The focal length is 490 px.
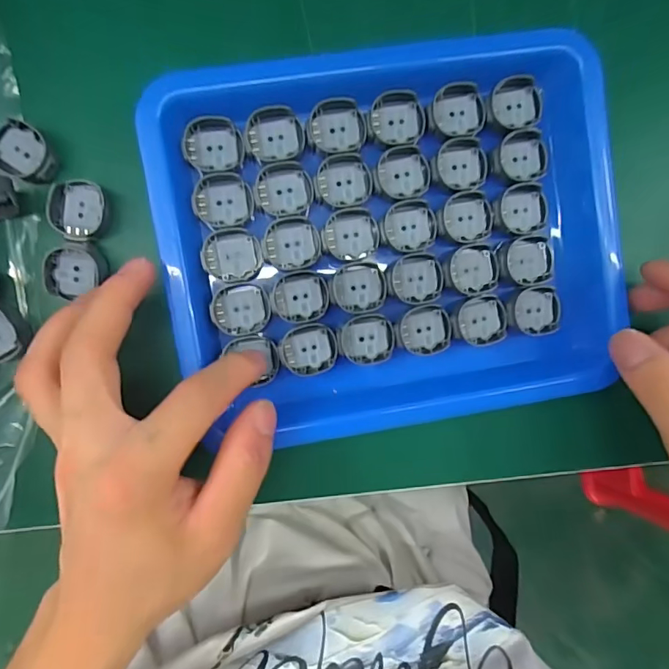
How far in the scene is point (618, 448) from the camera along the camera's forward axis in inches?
10.43

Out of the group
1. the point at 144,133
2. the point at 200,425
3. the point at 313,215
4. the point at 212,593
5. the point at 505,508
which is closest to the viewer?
the point at 200,425

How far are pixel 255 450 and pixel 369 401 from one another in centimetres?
7.2

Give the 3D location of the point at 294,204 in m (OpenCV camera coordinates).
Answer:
(-0.020, -0.064, 0.244)

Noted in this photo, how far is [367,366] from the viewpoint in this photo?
25.1 centimetres

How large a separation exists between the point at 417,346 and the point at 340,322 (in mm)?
42

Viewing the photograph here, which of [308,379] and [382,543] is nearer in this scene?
[308,379]

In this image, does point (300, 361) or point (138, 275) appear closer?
point (138, 275)

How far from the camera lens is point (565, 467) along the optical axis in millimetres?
275

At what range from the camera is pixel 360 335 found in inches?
9.88

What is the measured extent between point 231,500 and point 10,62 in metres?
0.229

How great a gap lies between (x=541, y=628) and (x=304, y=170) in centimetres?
115.1

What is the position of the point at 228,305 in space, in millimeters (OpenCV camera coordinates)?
(-53, -14, 243)

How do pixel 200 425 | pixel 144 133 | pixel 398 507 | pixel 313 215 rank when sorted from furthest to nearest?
pixel 398 507 > pixel 313 215 > pixel 144 133 > pixel 200 425

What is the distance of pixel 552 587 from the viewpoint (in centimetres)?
107.1

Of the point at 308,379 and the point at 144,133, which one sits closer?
the point at 144,133

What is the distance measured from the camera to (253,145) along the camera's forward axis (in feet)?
0.784

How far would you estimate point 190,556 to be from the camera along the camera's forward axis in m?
0.198

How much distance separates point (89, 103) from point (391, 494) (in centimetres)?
32.8

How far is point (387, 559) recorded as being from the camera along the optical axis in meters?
0.345

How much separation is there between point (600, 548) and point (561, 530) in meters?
0.078

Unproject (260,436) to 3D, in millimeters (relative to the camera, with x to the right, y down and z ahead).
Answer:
(-32, 44, 211)

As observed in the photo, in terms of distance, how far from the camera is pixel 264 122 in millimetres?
238
